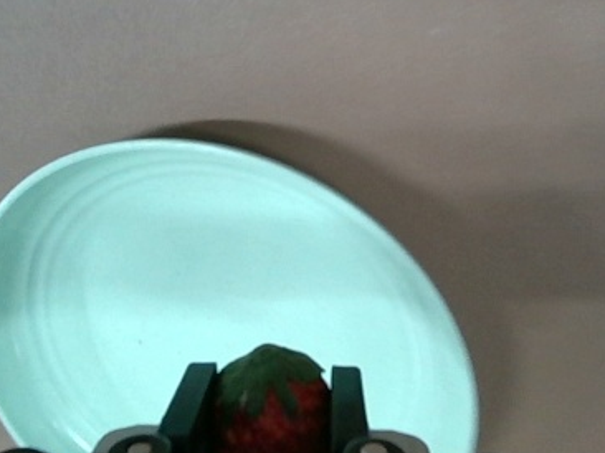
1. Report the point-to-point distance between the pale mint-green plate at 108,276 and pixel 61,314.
The pale mint-green plate at 108,276 and pixel 61,314 sit about 3.1 centimetres from each other.
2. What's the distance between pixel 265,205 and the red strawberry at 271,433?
The distance separating pixel 265,205 and the red strawberry at 271,433 is roughly 9.9 centimetres.
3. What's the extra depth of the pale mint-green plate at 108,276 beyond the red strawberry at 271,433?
The additional distance from the camera to the pale mint-green plate at 108,276, beyond the red strawberry at 271,433, is 12.0 centimetres.
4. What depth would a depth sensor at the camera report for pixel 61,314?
In this image, the depth of pixel 61,314 is roughly 27.3 centimetres.
